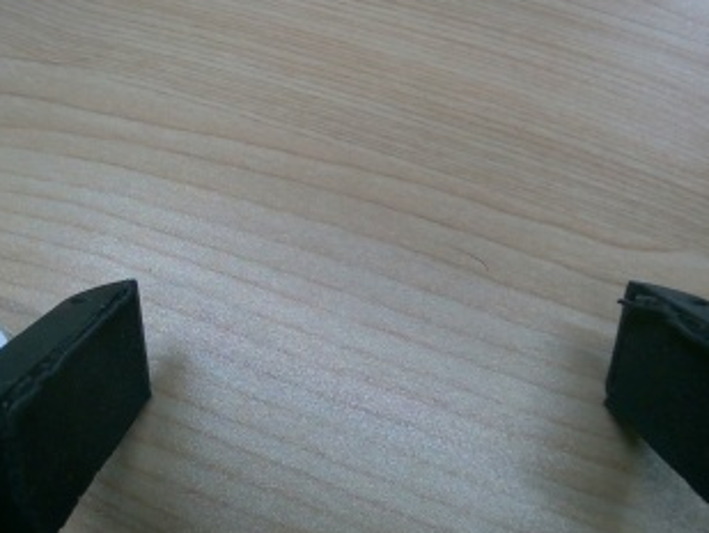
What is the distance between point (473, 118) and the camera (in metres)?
0.13

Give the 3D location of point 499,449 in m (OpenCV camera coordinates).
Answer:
(0.026, 0.034, 0.092)

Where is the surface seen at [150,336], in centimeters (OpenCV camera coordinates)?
(-4.2, 1.4, 10.0)

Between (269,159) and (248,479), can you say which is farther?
(269,159)

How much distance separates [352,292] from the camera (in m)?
0.11

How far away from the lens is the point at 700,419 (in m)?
0.07

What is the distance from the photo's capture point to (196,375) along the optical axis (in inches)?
3.80

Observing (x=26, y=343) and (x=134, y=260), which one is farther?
(x=134, y=260)

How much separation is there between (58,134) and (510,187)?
11.3 cm

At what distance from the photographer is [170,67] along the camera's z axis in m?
0.14

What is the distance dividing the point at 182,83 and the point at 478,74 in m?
0.08

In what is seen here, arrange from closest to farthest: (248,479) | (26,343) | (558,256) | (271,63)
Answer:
(26,343)
(248,479)
(558,256)
(271,63)

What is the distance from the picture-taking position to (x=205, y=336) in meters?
0.10

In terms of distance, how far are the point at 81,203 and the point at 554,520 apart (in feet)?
0.39

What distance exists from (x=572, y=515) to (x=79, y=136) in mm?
137

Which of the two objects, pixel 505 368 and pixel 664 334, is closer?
pixel 664 334

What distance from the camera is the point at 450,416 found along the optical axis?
9.5cm

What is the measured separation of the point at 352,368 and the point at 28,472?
0.06 metres

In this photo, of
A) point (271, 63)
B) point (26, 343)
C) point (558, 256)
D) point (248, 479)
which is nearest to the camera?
point (26, 343)

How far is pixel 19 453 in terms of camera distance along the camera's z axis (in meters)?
0.05

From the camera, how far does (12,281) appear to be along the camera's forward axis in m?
0.10

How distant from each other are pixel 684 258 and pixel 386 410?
0.245 feet

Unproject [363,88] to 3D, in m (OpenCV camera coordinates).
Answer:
(0.002, -0.047, 0.133)
